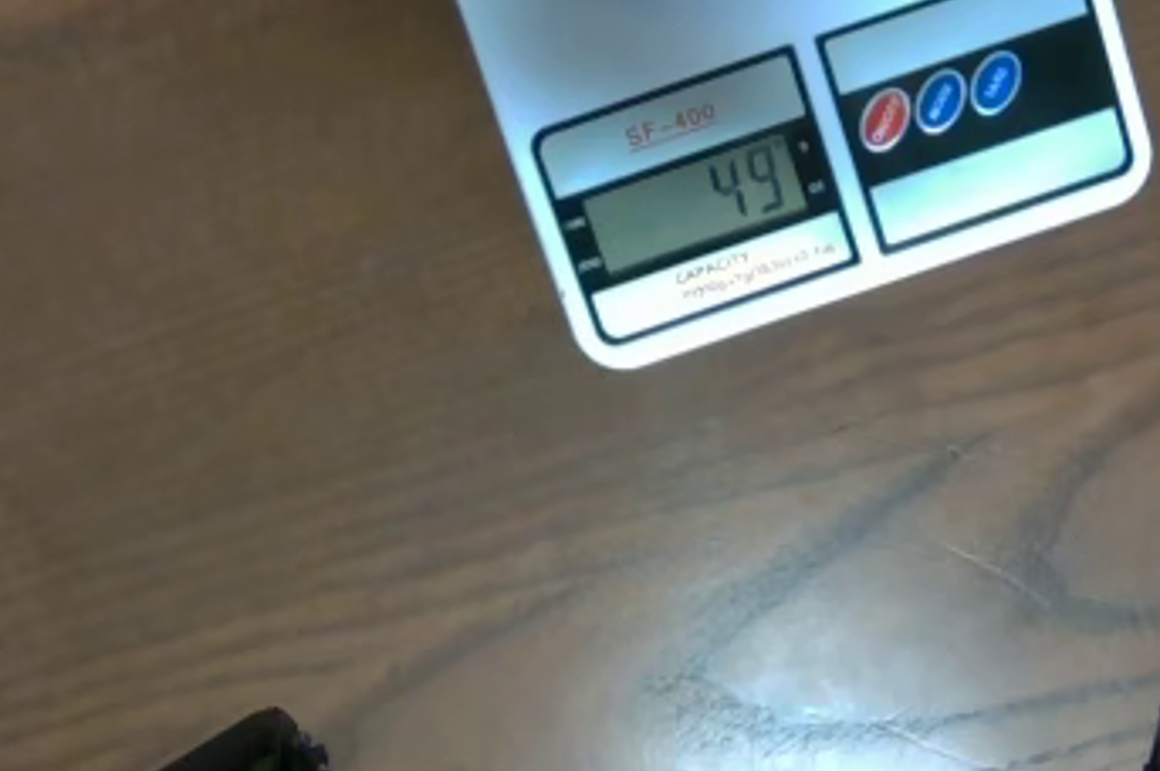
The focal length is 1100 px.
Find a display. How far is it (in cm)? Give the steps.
Location: (718, 194)
Edge pixels: (597, 236), (797, 172)
Size in pixels = sqrt((797 - 597)^2 + (236 - 172)^2) = 210 px
True size: about 5.1 cm
Distance from the camera = focal length * true size / size in pixels = 1100 * 5.1 / 210 = 26.7 cm
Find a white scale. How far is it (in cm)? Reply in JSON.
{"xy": [833, 109], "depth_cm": 26.8}
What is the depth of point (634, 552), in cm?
29.1
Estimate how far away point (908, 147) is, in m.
0.270
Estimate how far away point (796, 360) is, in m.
0.290
